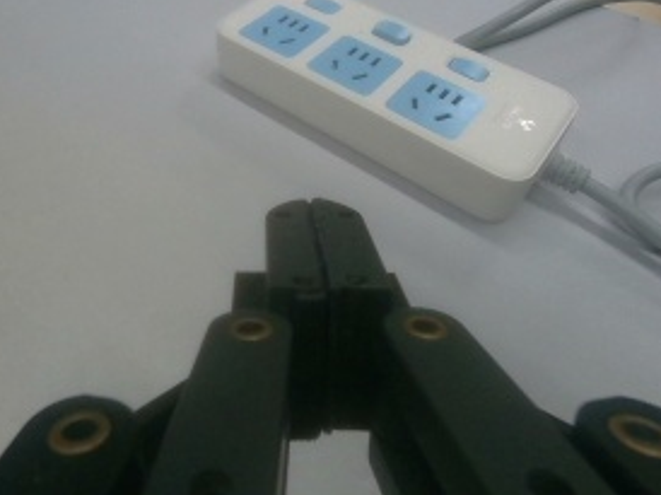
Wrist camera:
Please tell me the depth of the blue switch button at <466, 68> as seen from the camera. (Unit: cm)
24.5 centimeters, roughly.

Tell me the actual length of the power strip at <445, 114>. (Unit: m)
It's 0.165 meters long.

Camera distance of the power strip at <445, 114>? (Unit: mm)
The power strip at <445, 114> sits about 225 millimeters away.

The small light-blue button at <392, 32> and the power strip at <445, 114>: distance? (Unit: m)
About 0.059 meters apart.

